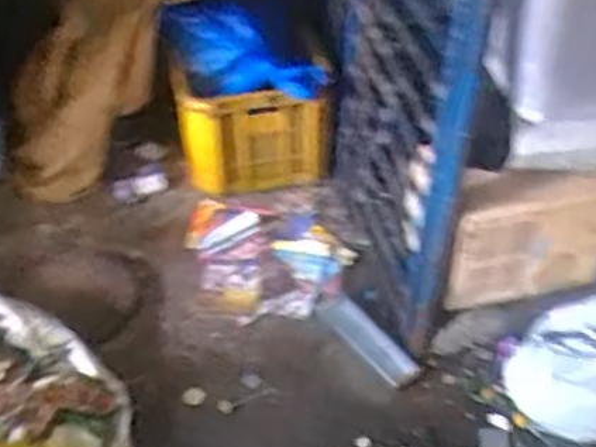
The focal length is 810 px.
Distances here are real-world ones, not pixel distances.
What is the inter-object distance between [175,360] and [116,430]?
0.731ft

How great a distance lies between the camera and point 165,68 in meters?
1.99

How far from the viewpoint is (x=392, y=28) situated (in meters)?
1.65

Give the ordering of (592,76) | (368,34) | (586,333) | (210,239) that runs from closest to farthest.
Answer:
(592,76) < (586,333) < (368,34) < (210,239)

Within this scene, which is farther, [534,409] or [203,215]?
[203,215]

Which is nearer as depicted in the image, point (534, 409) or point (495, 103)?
point (495, 103)

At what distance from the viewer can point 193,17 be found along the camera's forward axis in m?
1.84

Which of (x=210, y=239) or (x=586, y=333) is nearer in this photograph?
(x=586, y=333)

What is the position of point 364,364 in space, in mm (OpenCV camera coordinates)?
(144, 307, 1743)

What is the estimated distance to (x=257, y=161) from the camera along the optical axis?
203.3 cm

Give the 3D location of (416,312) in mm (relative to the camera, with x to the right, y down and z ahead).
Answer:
(258, 193, 1743)

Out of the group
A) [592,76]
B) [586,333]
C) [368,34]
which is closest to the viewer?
[592,76]

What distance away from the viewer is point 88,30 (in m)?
1.95

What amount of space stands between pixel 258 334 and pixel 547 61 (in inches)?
33.70

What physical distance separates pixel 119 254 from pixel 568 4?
3.891ft

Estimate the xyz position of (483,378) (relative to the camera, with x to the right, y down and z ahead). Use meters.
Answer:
(0.395, 0.328, 1.676)

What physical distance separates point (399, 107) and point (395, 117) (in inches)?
1.28

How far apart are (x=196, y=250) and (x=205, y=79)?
1.277 feet

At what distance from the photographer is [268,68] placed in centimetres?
186.5

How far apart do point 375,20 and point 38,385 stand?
998mm

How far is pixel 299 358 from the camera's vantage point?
5.744 ft

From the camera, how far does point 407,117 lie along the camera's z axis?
162.6cm

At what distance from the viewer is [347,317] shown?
181.6 cm
